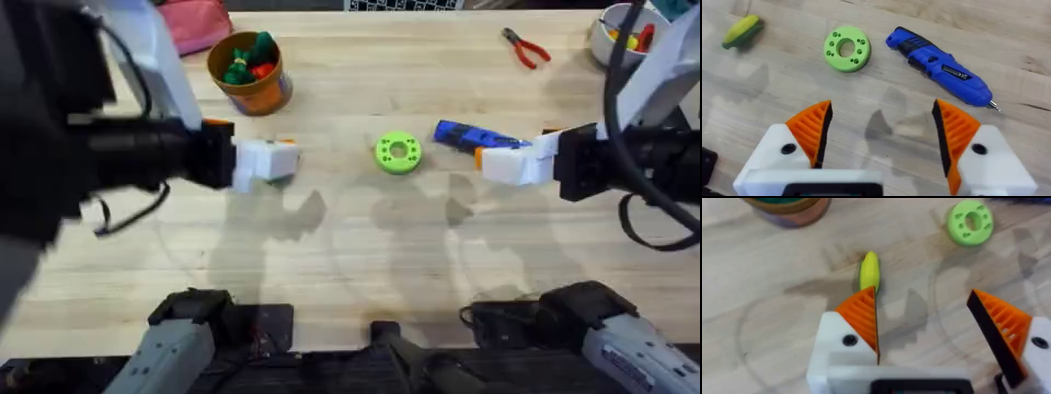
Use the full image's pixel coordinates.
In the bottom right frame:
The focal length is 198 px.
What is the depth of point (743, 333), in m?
0.314
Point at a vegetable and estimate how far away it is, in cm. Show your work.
Location: (870, 271)
Edge pixels: (859, 271), (880, 271)
Size in the image = 880 - 859 = 21 px
True size ≈ 3.6 cm
Distance = focal length × true size / size in the image = 198 × 3.6 / 21 = 33.9 cm
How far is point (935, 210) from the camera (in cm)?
41.8
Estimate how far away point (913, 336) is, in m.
0.371
